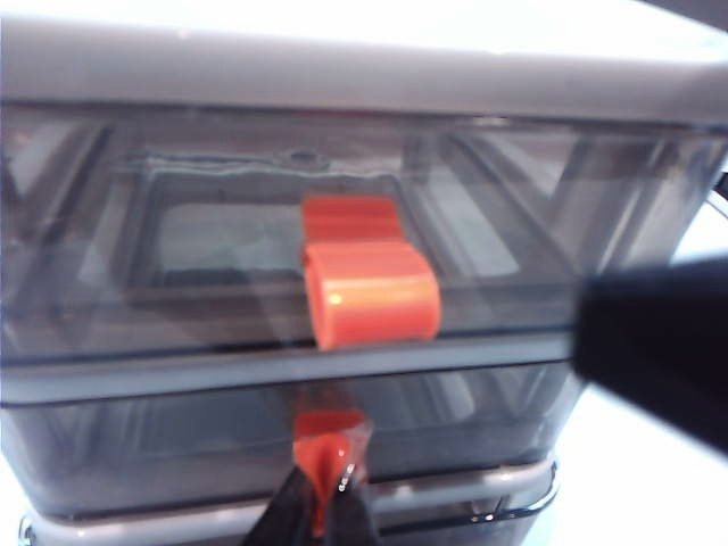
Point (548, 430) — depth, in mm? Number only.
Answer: 137
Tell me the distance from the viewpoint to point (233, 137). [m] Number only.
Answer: 0.081
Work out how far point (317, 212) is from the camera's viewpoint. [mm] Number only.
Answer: 88
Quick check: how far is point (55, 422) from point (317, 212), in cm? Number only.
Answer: 7.5
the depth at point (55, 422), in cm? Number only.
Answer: 11.0
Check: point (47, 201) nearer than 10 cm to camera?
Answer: yes
